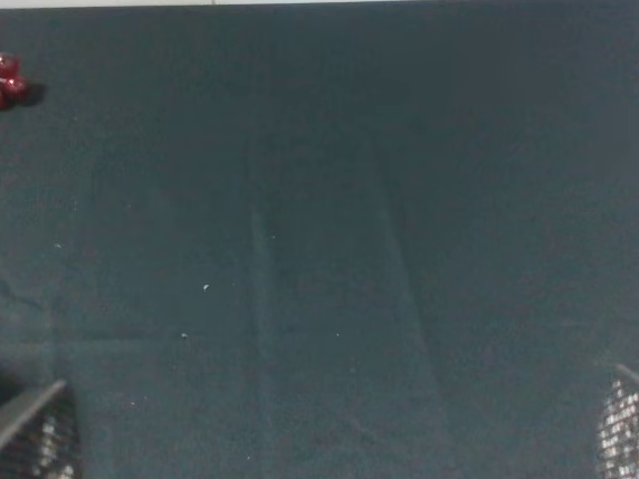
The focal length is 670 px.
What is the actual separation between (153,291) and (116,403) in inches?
3.06

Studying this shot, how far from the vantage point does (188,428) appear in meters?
0.379

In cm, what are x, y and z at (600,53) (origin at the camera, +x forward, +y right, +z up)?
(59.6, 24.4, 16.2)

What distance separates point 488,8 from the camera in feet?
2.097

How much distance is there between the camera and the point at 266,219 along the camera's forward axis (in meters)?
0.476

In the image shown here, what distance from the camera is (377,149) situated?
0.521 meters

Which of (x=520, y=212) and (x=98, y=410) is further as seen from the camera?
(x=520, y=212)

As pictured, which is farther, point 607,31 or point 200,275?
point 607,31

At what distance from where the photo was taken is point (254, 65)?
0.588m

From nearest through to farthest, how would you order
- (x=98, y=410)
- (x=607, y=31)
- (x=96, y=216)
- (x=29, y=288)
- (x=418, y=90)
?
(x=98, y=410) < (x=29, y=288) < (x=96, y=216) < (x=418, y=90) < (x=607, y=31)

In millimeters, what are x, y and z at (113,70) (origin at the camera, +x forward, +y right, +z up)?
(582, -178, 146)

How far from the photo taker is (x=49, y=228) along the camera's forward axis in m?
0.471

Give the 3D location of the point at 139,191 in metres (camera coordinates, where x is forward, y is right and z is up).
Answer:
(0.493, -0.133, 0.035)

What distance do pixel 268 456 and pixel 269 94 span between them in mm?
308

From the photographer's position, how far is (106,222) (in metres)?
0.474

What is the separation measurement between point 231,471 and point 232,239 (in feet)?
0.527

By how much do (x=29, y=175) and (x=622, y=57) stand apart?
499mm

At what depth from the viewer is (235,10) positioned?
63.8 cm

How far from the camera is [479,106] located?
0.553 metres

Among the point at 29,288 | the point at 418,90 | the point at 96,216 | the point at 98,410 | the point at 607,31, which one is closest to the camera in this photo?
the point at 98,410

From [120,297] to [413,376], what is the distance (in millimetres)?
193

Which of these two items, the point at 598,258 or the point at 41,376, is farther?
the point at 598,258

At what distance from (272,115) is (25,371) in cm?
26.8
